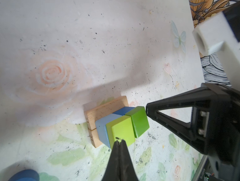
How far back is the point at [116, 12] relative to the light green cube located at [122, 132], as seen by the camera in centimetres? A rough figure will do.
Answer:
Approx. 8 centimeters.
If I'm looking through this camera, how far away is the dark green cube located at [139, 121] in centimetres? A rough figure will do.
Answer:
Approx. 14 centimeters.
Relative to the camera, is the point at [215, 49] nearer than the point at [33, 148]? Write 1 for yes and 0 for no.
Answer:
1
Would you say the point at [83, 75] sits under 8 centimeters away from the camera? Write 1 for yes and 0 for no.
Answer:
0
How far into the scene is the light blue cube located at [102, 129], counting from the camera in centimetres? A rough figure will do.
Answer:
Approx. 13 centimeters.
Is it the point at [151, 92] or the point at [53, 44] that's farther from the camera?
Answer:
The point at [151, 92].
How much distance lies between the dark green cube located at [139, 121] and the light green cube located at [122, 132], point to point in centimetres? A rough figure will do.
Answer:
Approx. 3 centimeters.
